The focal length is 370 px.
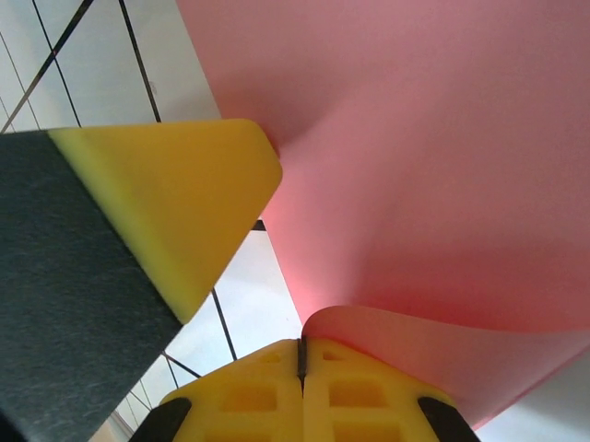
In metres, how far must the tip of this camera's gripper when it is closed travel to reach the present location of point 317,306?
0.025

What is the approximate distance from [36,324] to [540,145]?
0.282ft

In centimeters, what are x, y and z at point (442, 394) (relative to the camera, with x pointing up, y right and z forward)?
(-3.0, 2.6, 6.3)

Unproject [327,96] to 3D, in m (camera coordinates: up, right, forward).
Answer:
(0.031, 0.008, 0.087)

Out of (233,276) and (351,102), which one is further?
(233,276)

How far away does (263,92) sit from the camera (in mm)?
101

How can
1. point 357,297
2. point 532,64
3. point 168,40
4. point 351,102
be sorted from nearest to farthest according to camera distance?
1. point 532,64
2. point 351,102
3. point 357,297
4. point 168,40

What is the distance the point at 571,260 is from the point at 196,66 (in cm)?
11.3

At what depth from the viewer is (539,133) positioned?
6.0 cm

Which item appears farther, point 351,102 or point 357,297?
point 357,297

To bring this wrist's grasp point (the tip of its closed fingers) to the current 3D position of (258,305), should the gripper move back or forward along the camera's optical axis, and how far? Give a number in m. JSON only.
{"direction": "forward", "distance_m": 0.050}

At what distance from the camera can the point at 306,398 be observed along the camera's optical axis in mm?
63

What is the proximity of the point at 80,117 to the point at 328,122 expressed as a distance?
182 millimetres

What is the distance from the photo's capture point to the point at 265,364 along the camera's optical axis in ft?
0.249

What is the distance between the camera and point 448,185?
0.074 metres

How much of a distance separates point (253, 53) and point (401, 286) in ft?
0.241

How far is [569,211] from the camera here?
0.201 ft

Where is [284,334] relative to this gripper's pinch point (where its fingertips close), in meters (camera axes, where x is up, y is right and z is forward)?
(-0.007, -0.006, 0.044)

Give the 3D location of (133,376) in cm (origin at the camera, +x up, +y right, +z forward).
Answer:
(-2.5, -2.7, 6.1)

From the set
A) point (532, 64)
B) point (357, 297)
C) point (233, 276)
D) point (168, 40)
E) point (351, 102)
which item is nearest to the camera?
point (532, 64)

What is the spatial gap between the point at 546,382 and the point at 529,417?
0.011 m

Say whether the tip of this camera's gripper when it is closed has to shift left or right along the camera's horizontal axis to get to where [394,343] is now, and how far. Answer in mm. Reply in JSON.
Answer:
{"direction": "right", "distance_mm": 19}

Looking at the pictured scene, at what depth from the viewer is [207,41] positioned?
0.110 m

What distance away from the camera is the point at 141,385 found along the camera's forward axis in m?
0.348

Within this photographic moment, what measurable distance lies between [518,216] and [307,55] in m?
0.058

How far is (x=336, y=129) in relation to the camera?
0.089m

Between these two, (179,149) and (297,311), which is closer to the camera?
(179,149)
